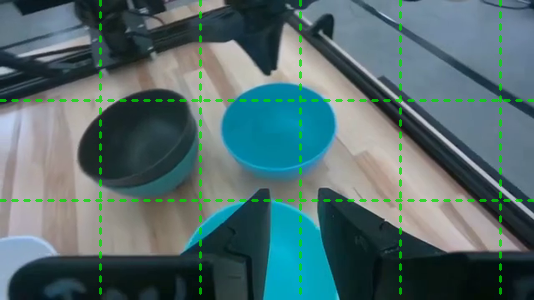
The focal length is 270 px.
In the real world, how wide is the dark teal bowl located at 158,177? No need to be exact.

6 in.

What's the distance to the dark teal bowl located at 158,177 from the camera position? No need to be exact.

13 in.

